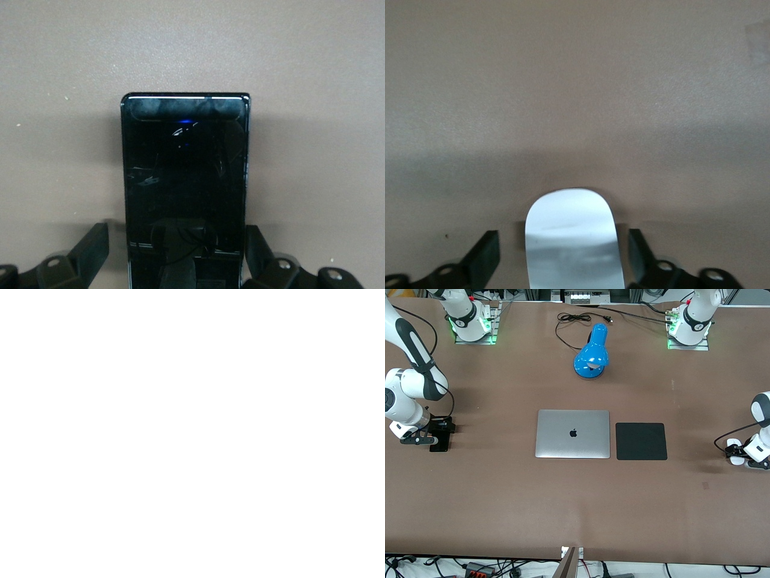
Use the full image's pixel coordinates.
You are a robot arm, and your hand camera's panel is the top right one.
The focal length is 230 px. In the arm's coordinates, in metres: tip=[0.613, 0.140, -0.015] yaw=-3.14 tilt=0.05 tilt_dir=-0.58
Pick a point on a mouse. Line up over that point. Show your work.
Mouse: pixel (573, 241)
Going straight down, the gripper lands at: (564, 235)
Gap right in the picture ≈ 0.006 m
Gap up in the picture ≈ 0.001 m
Picture right, in the arm's axes = (cos(yaw), sin(yaw)) = (cos(-3.14), sin(-3.14)) = (-1.000, -0.002)
Picture up, in the arm's axes = (-sin(yaw), cos(yaw)) = (0.002, -1.000)
Move = gap right × picture right + gap up × picture up = 0.006 × (-1.000, -0.002) + 0.001 × (0.002, -1.000) = (-0.006, -0.001) m
Goal = tip + move = (0.613, 0.140) + (-0.006, -0.001) = (0.607, 0.139) m
Length of the move = √((-0.006)² + (-0.001)²) = 0.006 m
Lined up before moving (within 0.02 m)? 0.006 < 0.02, so yes
